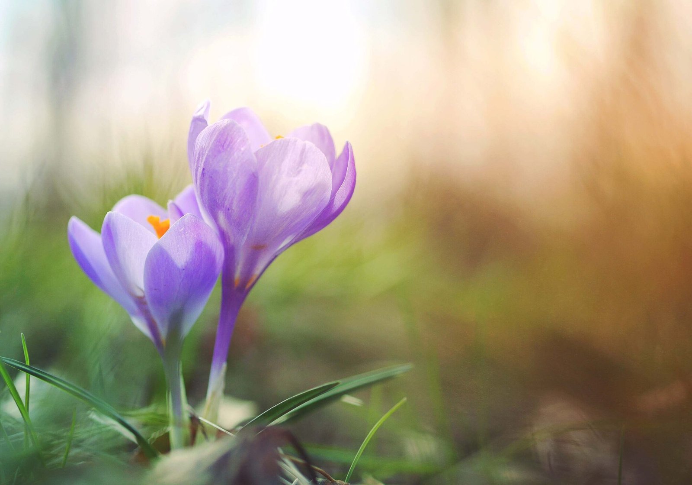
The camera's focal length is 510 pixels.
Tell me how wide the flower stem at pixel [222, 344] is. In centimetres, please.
0.5 centimetres
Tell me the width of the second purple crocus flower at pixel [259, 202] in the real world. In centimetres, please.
4.3 centimetres
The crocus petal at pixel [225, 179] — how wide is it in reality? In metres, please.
0.018 metres
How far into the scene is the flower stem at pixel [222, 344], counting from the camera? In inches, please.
6.4 inches
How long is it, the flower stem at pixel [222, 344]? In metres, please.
0.047 metres
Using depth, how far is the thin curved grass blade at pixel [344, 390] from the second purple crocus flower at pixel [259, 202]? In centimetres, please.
6.7 centimetres
